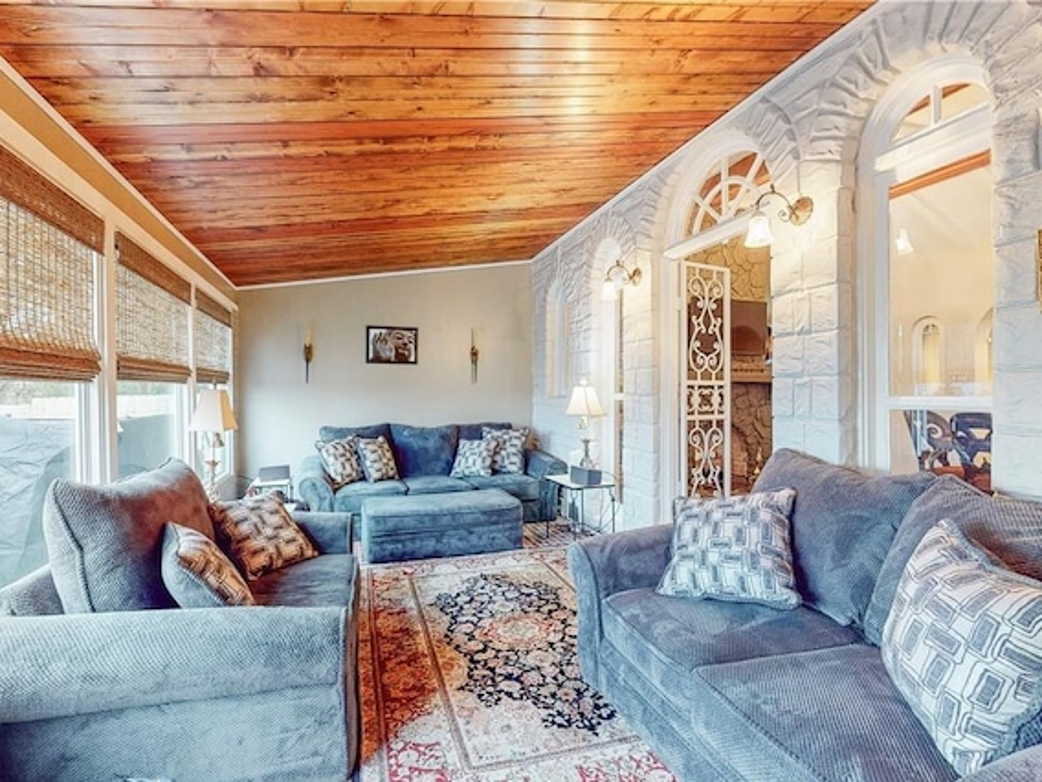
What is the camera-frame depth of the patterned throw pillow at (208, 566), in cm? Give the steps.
Edges: (163, 583), (247, 583)
Real size parallel to the image plane ≈ 27.3 cm
Size in the image = 247 - 163 = 84 px
Focal length ≈ 520 px
Distance = focal length × real size / size in the image = 520 × 27.3 / 84 = 169.0 cm
